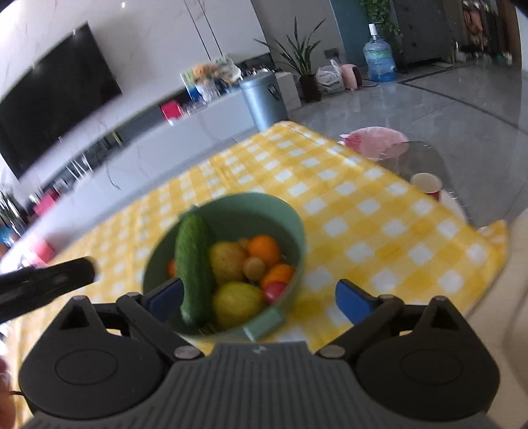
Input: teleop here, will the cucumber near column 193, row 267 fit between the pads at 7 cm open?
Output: Yes
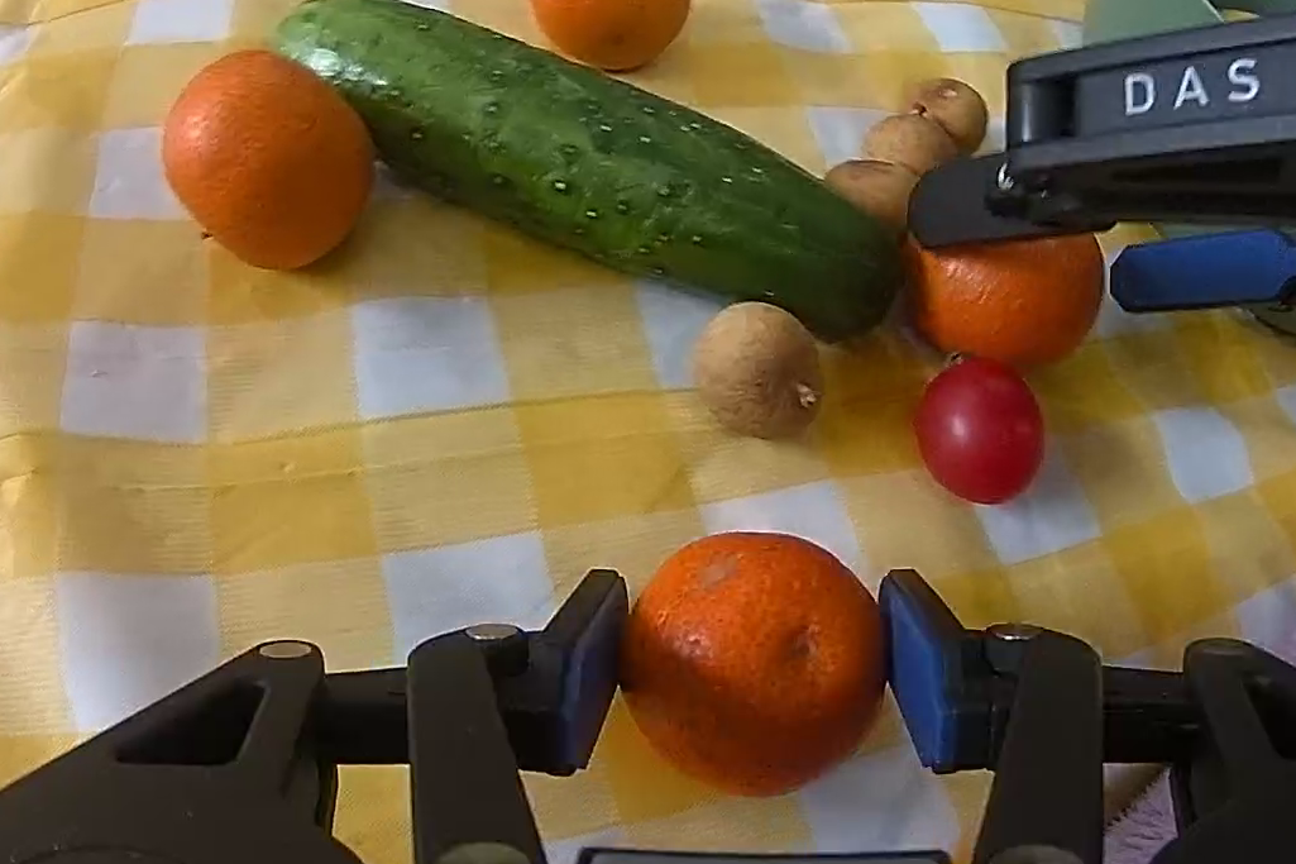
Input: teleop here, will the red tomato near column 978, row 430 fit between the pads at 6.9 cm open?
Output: Yes
